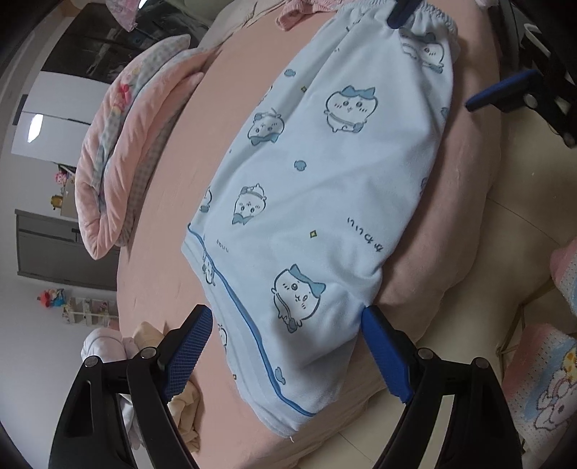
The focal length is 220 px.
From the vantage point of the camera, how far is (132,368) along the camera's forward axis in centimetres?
5.8

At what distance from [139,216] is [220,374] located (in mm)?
923

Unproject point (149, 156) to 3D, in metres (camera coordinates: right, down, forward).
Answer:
(-0.584, -0.384, 0.777)

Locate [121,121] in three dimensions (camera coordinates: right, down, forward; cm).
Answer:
(-68.7, -52.0, 63.5)

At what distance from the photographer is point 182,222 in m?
0.396

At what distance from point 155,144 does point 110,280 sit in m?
2.784

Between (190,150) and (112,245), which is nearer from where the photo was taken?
(190,150)

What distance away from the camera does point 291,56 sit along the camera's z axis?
246 mm

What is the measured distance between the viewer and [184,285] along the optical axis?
34.3 cm

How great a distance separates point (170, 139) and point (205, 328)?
858mm

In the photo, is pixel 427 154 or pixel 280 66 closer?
pixel 427 154

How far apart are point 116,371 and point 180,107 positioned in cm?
96.1

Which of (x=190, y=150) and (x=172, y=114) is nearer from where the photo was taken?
(x=190, y=150)

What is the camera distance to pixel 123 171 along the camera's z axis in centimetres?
69.7

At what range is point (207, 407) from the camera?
10.30 inches

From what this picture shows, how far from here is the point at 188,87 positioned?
65.0 centimetres

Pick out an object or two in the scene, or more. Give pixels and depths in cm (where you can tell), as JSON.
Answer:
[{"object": "pale floor", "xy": [522, 201]}, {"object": "pink bed", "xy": [173, 201], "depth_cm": 47.3}, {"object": "rolled pink quilt", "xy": [119, 154], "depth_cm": 65.0}]

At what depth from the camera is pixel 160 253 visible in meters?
0.486
